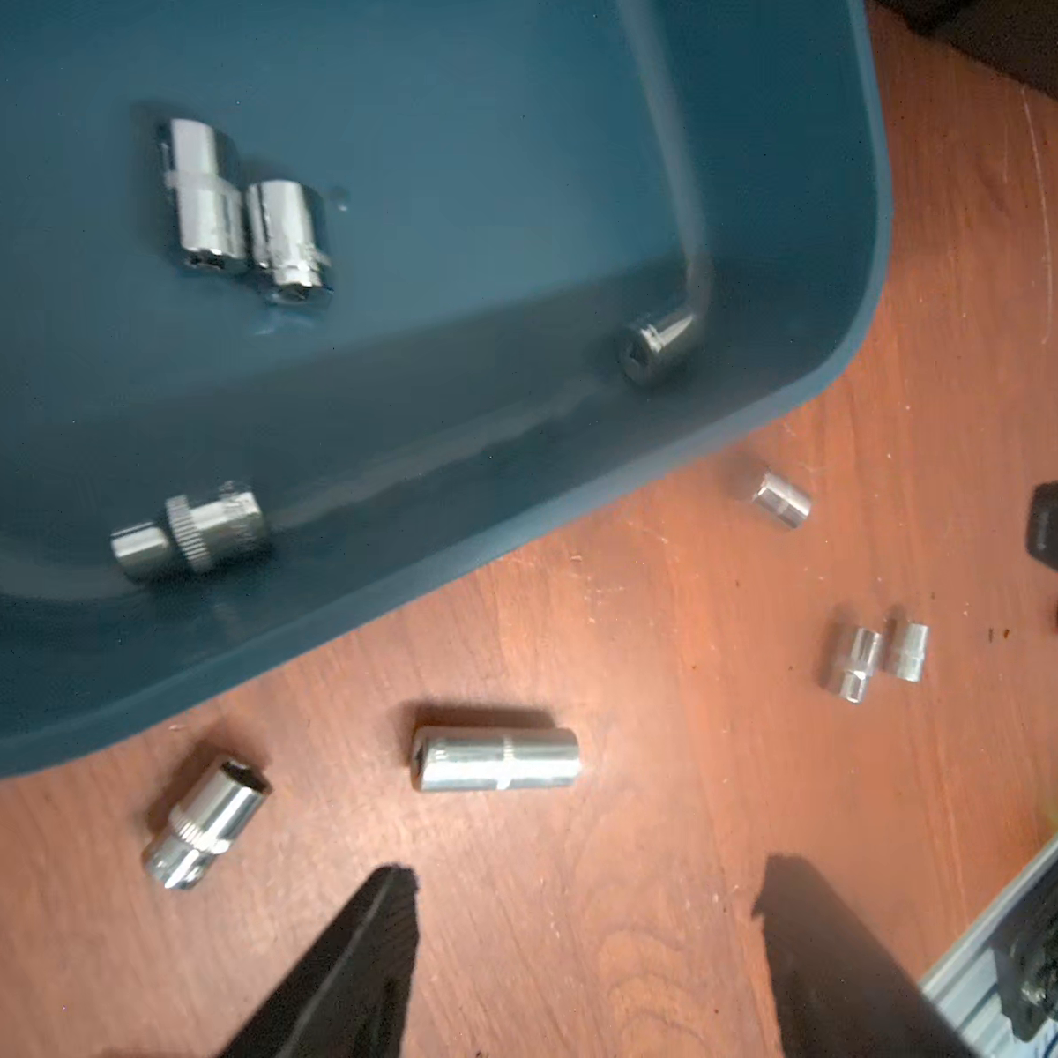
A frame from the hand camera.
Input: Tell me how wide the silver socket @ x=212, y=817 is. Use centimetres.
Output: ~1.6 cm
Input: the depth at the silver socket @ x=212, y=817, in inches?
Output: ~5.4 in
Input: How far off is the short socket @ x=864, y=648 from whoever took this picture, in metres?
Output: ~0.246 m
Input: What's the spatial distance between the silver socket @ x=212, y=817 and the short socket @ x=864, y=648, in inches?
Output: ~9.0 in
